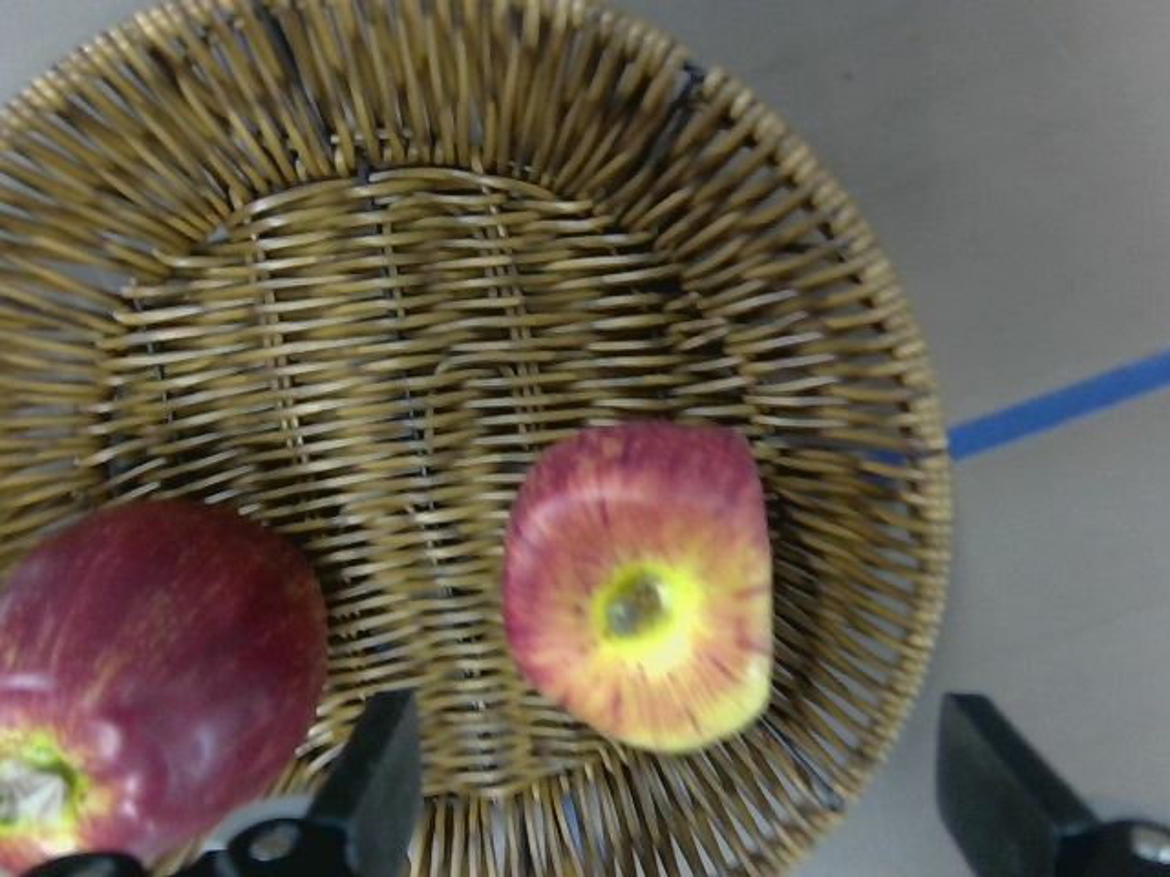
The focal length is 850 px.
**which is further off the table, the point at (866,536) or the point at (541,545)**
point at (541,545)

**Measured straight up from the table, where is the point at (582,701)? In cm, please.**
6.1

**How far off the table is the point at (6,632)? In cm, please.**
6.5

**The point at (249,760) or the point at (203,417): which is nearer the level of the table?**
point at (203,417)

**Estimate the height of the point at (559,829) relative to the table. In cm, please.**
0.0

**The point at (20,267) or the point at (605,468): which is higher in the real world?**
point at (605,468)

